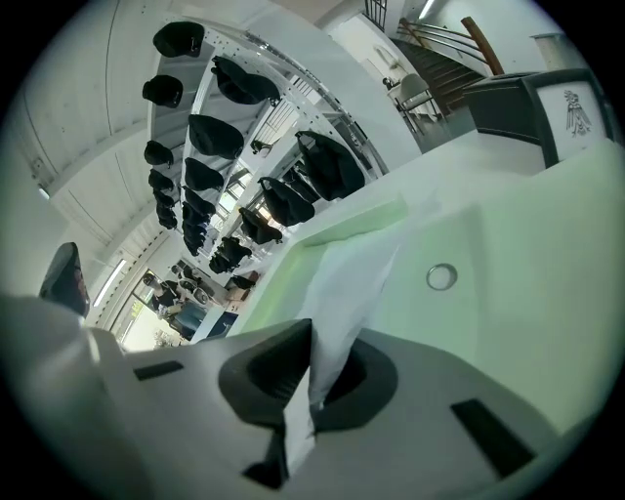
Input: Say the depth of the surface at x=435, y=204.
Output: 6.3 inches
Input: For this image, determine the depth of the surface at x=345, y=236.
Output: 8.9 inches
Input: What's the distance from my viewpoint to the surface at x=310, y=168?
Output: 16.3 inches
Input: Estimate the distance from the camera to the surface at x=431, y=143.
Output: 49.3 inches
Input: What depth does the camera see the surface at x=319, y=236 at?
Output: 9.4 inches
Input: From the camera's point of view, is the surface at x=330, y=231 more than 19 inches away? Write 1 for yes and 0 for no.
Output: 0
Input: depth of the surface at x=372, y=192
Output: 12.4 inches
